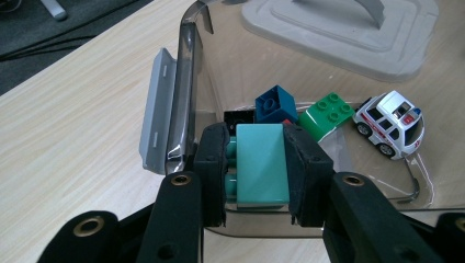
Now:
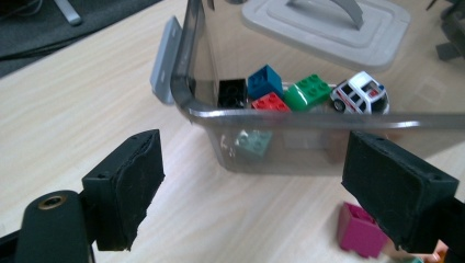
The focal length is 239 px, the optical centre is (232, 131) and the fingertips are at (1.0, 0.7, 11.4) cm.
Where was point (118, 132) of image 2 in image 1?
[111, 174]
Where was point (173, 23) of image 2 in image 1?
[164, 58]
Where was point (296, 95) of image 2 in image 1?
[313, 122]
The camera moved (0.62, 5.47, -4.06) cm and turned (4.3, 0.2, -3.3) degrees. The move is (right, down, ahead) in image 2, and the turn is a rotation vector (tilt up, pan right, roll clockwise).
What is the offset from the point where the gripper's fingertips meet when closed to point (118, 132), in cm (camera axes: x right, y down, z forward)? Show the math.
Same point in image 1: (111, 174)
Lens distortion: small
Corrected for the turn = (111, 174) rotated by (-4.3, -0.2, 3.3) degrees = (105, 186)
Disparity in y = 186 - 132 = 54 px
Pixels from centre = 186 - 131 = 55 px
Depth = (focal length * move down - pixels from centre * move ahead) / disparity = (239 * 5.47 - 55 * (-4.06)) / 54 = (1307.33 - (-223.3)) / 54 = 1530.63 / 54 = 28.3 cm
Right of the camera = (x - centre x) * depth / focal length = (118 - 232) * 28.3 / 239 = -13.5 cm
Down from the camera = (y - centre y) * depth / focal length = (132 - 131) * 28.3 / 239 = 0.1 cm
Offset = (right, down, depth) - fingertips = (-13.5, 0.1, 28.3) - (1.0, 0.7, 11.4) = (-14.5, -0.6, 16.9) cm
Between the fingers? no
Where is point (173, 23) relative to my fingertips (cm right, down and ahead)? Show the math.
Same point in image 1: (164, 58)
Lens distortion: small
Corrected for the turn = (164, 58) rotated by (-4.3, -0.2, 3.3) degrees = (168, 73)
Disparity in y = 73 - 23 = 50 px
Pixels from centre = 73 - 131 = -58 px
Depth = (focal length * move down - pixels from centre * move ahead) / disparity = (239 * 5.47 - (-58) * (-4.06)) / 50 = (1307.33 - 235.48) / 50 = 1071.85 / 50 = 21.4 cm
Right of the camera = (x - centre x) * depth / focal length = (173 - 232) * 21.4 / 239 = -5.3 cm
Down from the camera = (y - centre y) * depth / focal length = (23 - 131) * 21.4 / 239 = -9.7 cm
Offset = (right, down, depth) - fingertips = (-5.3, -9.7, 21.4) - (1.0, 0.7, 11.4) = (-6.3, -10.4, 10.0) cm
Between the fingers? no
